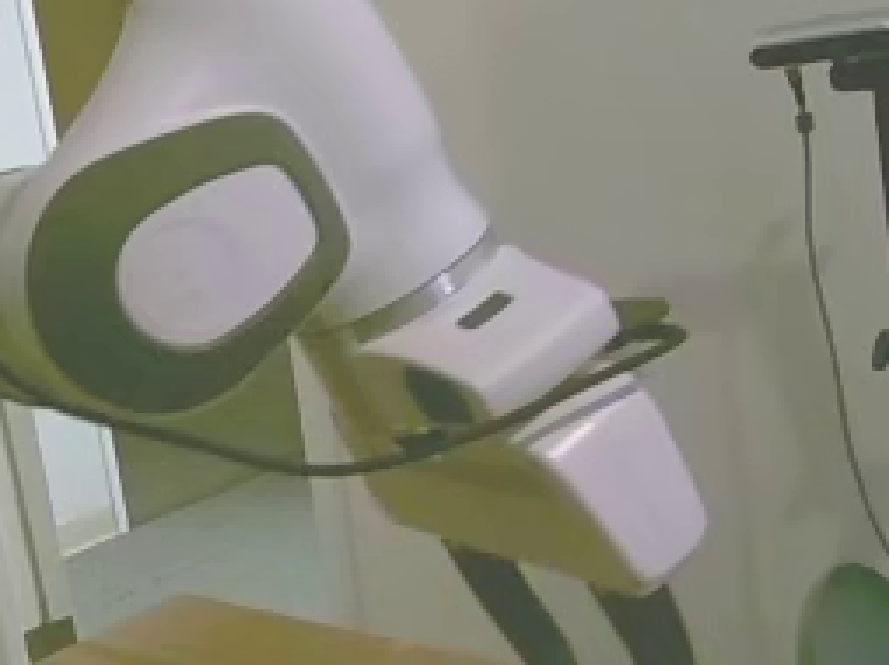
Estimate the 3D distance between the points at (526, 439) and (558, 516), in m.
0.046
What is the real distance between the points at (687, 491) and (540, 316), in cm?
8.0
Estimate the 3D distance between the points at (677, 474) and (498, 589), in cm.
15.5
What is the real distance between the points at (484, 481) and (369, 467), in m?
0.104
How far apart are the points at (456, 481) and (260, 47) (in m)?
0.190
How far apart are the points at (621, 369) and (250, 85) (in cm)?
15.9
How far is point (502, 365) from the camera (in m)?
0.464
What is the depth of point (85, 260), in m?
0.427
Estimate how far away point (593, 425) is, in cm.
47.0
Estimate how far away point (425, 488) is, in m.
0.590
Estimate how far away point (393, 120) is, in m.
0.482
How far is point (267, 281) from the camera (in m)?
0.448
